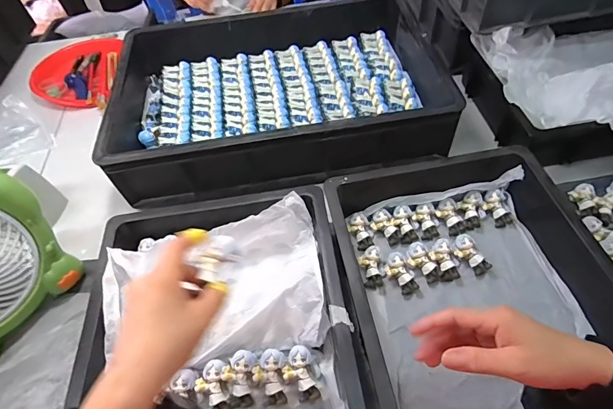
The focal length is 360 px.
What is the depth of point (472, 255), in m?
0.512
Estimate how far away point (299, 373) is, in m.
0.417
